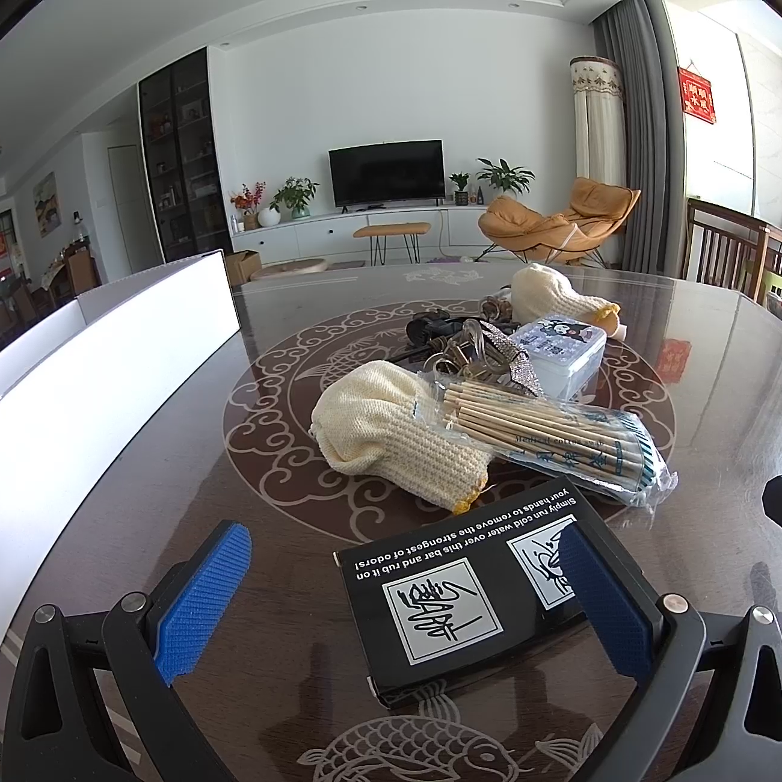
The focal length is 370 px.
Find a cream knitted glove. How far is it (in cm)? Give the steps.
Pixel: (365, 427)
Edges: (388, 479), (423, 380)
Apparent size = sqrt((423 - 388)^2 + (479 - 380)^2) = 105 px
True size ≈ 5.4 cm
Depth = focal length * true size / apparent size = 370 * 5.4 / 105 = 19.0 cm
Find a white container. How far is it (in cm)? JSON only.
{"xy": [565, 349], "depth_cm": 23.8}
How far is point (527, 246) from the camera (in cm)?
164.0
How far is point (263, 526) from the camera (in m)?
0.176
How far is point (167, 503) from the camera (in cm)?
19.0
